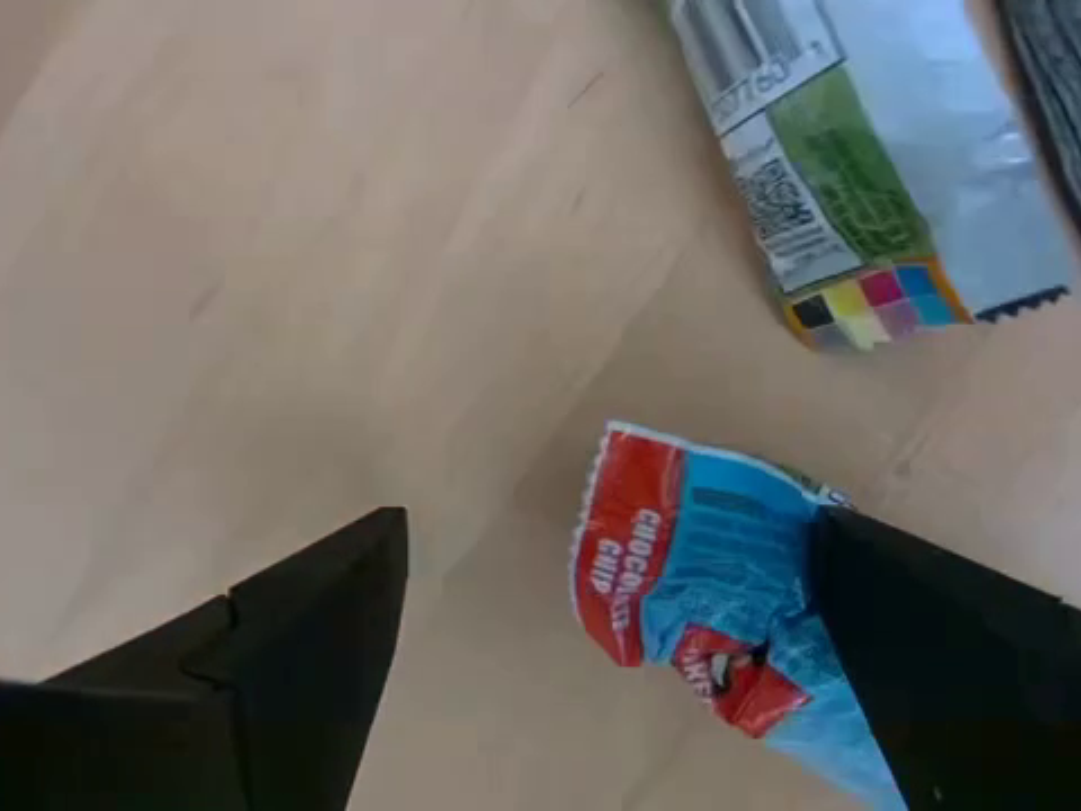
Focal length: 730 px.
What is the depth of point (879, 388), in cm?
11.6
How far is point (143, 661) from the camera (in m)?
0.06
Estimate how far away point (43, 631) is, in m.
0.11
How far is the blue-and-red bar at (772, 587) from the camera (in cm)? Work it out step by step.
Actual span: about 3.4 cm
Opposite edges: (708, 702), (825, 494)
Span in pixels = sqrt((825 - 708)^2 + (702 - 494)^2) = 239 px
Depth = focal length * actual span / span in pixels = 730 * 3.4 / 239 = 10.4 cm
